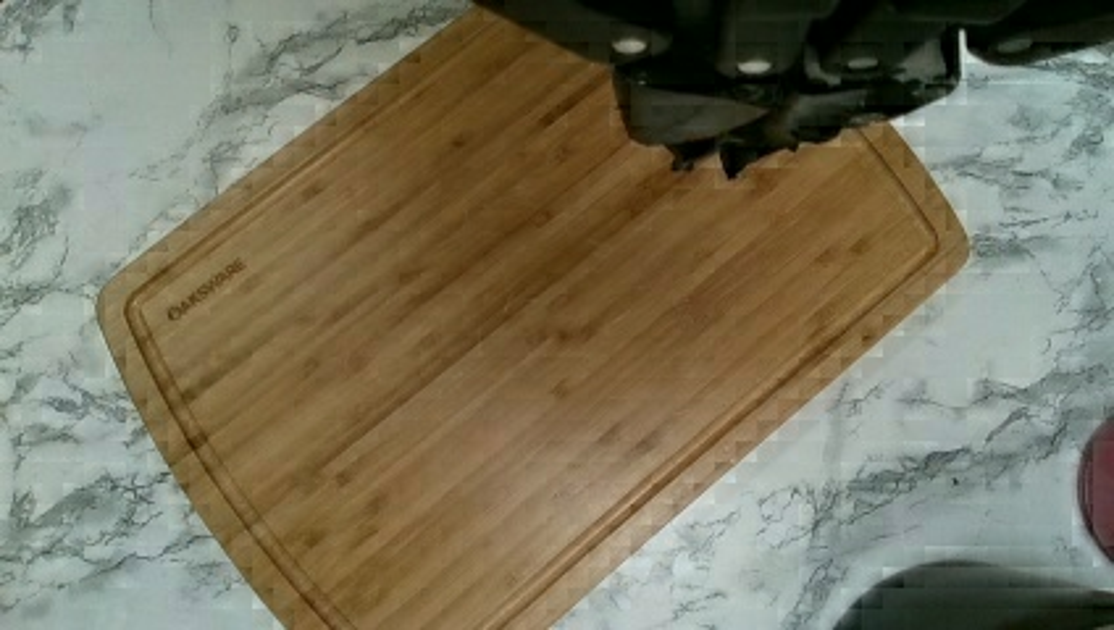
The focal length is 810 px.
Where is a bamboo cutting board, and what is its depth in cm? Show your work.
Position in the image: (526, 355)
Edge pixels: (365, 87), (686, 506)
Size in the image = sqrt((686 - 365)^2 + (506 - 87)^2) = 528 px
Actual size ≈ 29.7 cm
Distance from the camera = focal length * actual size / size in the image = 810 * 29.7 / 528 = 45.6 cm
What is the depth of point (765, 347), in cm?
43.5
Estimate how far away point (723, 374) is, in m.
0.432
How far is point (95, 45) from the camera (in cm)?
49.6
